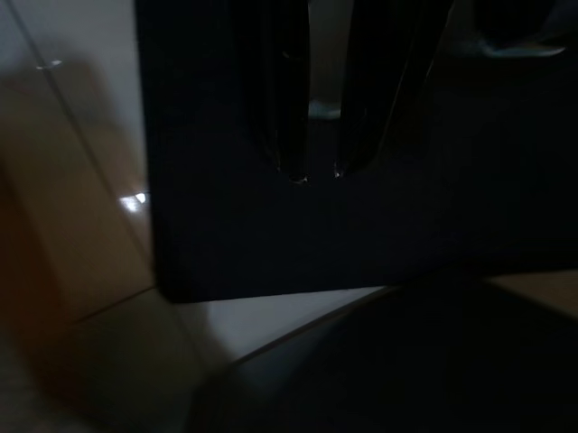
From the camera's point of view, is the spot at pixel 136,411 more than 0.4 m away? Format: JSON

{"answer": true}

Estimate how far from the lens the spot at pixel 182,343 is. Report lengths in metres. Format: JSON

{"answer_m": 0.714}

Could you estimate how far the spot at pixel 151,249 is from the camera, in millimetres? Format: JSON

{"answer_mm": 670}

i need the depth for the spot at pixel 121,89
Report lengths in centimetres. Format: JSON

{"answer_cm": 63.6}

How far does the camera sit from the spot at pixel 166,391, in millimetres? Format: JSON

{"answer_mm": 737}

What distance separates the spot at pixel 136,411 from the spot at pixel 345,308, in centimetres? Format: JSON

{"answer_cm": 49.3}

